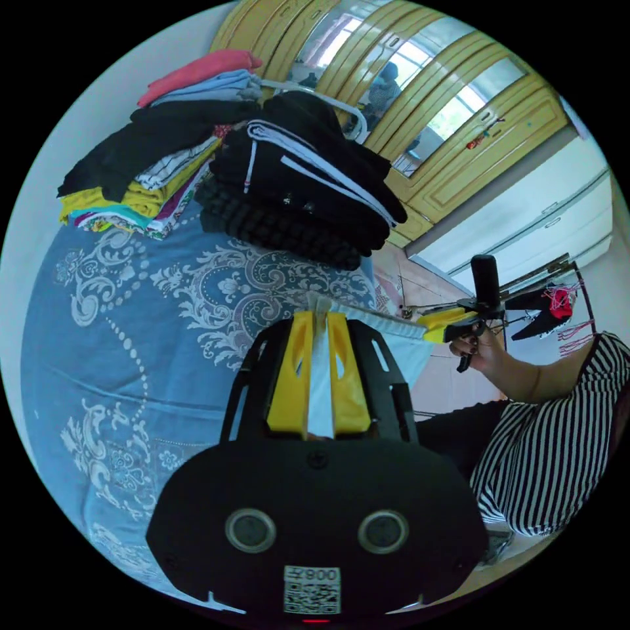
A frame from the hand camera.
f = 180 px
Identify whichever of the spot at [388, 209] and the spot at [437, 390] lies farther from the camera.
The spot at [437, 390], by depth.
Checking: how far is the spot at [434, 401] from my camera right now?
55.7 inches.
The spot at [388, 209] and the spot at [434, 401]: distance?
Roughly 68.0 inches.
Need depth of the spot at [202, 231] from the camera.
14.1 inches, roughly.
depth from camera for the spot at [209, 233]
It's roughly 14.3 inches from the lens.
